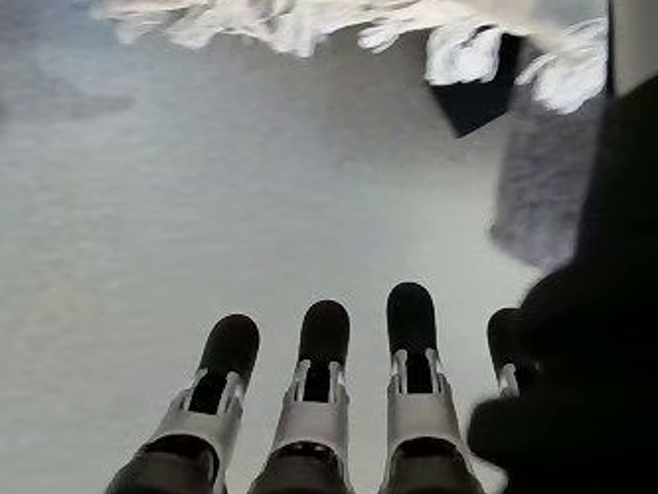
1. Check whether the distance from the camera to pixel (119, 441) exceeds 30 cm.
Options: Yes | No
Yes
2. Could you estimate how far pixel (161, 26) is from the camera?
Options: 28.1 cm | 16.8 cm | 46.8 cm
46.8 cm
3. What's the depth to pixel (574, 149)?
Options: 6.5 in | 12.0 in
12.0 in
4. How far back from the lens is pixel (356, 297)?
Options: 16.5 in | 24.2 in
24.2 in
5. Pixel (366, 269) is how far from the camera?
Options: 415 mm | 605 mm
605 mm
